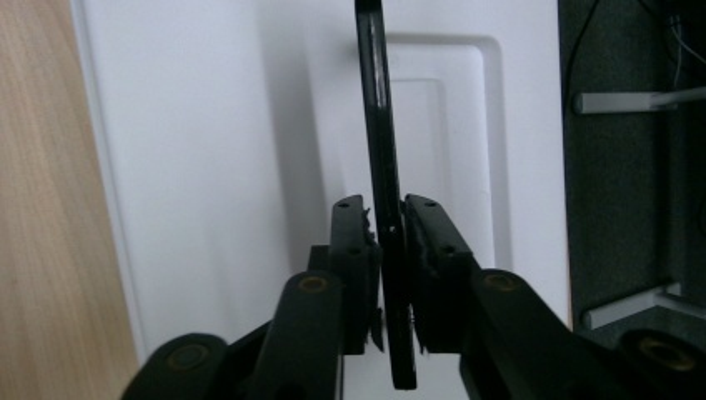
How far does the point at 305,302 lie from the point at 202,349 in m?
0.02

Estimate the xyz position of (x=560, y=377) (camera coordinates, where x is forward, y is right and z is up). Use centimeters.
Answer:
(4.9, 2.8, -2.4)

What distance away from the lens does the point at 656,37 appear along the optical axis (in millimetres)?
1289

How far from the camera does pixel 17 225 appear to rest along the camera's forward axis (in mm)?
211

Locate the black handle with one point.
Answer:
(378, 135)

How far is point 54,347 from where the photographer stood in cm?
22.3

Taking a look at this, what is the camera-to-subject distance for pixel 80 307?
0.742 feet

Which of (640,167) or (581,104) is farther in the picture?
(640,167)

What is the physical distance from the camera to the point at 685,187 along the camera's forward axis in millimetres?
1415

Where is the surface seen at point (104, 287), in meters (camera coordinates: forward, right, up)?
(0.230, -0.159, -0.056)

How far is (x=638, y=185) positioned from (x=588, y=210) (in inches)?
10.39

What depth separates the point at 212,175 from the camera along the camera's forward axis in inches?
8.54

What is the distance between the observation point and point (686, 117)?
1.38 m

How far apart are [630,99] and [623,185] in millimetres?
303

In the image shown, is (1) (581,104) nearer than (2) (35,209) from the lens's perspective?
No

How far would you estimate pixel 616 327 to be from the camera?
1312 mm

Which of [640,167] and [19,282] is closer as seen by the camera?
[19,282]

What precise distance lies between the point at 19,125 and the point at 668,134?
1805 millimetres
